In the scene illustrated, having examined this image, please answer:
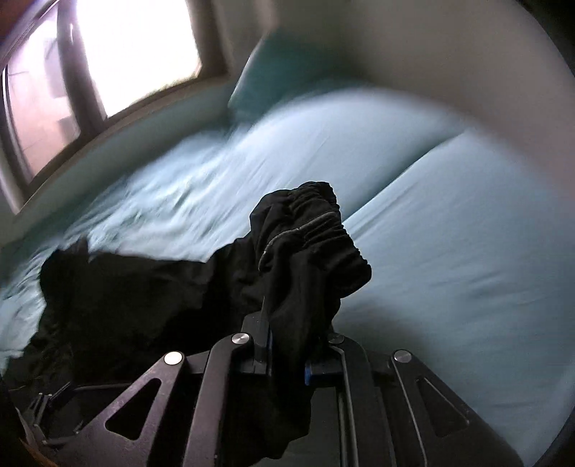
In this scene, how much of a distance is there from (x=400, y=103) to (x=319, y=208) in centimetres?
30.6

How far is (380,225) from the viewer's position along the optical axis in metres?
0.19

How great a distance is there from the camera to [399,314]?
0.15 metres

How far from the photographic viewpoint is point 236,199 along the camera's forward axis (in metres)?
0.35

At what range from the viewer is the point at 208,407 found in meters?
0.04

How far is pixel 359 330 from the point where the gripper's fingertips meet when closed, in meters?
0.07

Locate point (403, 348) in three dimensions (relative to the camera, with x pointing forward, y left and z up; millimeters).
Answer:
(135, -87, -83)

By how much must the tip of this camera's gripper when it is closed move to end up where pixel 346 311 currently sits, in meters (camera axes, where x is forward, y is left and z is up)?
(0.041, -0.047, -0.023)

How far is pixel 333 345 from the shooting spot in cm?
7.8

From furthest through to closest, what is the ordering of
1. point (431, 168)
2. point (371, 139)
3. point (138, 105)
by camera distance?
point (138, 105) → point (371, 139) → point (431, 168)

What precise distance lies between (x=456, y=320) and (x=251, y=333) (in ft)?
0.50

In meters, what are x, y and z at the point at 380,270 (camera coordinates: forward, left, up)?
(0.172, -0.077, -0.026)

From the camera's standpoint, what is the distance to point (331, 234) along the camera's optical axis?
0.10m

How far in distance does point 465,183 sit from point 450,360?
0.16 m

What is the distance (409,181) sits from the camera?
0.19 m

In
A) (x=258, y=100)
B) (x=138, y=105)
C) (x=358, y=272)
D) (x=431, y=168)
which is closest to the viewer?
(x=358, y=272)

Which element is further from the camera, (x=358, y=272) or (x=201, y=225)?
(x=201, y=225)

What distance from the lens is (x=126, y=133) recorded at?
0.55 meters

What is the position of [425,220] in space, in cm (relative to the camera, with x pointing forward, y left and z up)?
(16.8, -12.2, 1.7)

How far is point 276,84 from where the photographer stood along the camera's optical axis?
47.6 centimetres

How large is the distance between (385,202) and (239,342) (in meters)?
0.18

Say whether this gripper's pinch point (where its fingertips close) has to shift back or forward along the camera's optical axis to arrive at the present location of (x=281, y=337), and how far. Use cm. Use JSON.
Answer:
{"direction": "back", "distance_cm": 4.4}

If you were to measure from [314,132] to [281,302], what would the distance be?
0.29 metres

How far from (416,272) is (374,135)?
0.18 m

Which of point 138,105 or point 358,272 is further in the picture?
point 138,105

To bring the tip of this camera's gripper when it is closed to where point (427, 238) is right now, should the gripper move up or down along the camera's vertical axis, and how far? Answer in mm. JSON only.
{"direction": "up", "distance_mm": 37}
